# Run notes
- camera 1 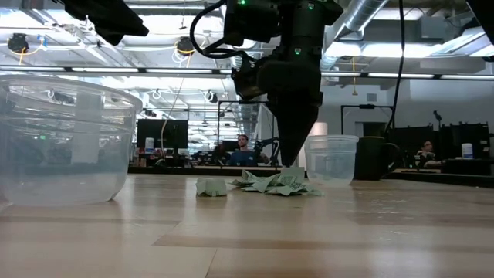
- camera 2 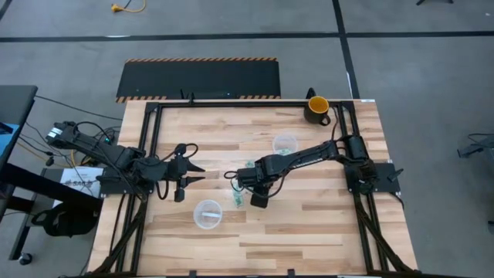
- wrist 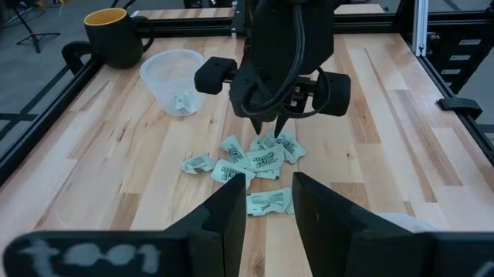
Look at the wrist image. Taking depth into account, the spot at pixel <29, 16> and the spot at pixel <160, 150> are 412.4 cm apart.
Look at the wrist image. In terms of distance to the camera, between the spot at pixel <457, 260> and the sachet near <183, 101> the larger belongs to the sachet near <183, 101>.
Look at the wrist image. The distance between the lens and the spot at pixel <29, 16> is 314.0 cm.
